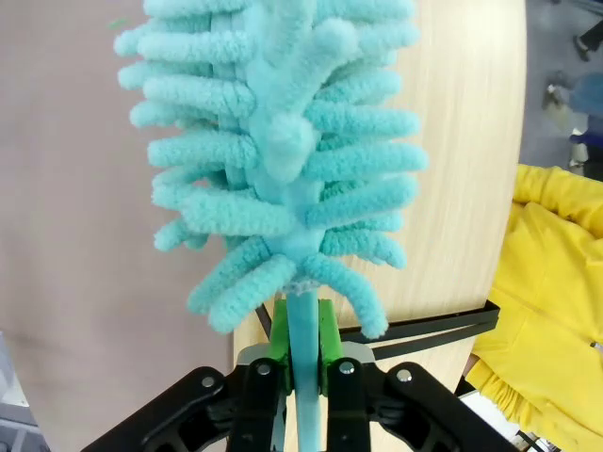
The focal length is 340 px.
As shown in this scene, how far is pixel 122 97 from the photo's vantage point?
42.1 cm

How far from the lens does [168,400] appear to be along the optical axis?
0.083 meters

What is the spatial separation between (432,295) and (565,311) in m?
0.442

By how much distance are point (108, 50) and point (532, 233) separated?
0.796 m

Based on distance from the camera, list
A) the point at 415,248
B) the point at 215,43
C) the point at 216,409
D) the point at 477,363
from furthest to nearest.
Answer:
1. the point at 477,363
2. the point at 415,248
3. the point at 216,409
4. the point at 215,43

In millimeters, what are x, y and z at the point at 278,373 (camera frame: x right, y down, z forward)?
(-7, 43, 99)

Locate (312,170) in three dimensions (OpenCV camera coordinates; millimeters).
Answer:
(3, -15, 78)

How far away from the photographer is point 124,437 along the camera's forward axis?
0.227 feet

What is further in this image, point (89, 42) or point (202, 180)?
point (89, 42)

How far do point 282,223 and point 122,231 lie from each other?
1.562ft

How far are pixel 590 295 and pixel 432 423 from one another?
0.594 metres

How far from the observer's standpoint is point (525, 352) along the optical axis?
512 mm

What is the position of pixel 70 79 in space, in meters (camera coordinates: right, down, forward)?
(-0.342, -0.230, 0.384)

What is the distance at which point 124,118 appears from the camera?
1.414 feet

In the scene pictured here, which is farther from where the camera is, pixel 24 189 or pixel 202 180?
pixel 24 189

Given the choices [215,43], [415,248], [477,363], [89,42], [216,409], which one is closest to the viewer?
[215,43]

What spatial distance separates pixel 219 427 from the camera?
0.091 metres

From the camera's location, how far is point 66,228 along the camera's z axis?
0.442 meters

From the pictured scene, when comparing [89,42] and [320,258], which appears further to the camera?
[89,42]

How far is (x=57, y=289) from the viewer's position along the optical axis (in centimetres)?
45.8

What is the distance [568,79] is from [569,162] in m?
0.693

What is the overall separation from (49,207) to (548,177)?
92.3 centimetres

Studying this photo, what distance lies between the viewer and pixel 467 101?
8.17 inches
